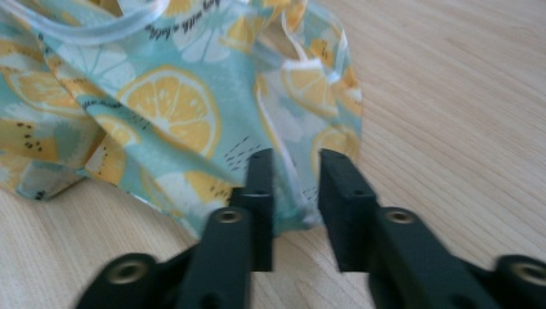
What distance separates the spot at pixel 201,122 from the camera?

10.8 cm

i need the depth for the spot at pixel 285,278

13.0 cm

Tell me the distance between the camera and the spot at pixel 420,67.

21.0 cm

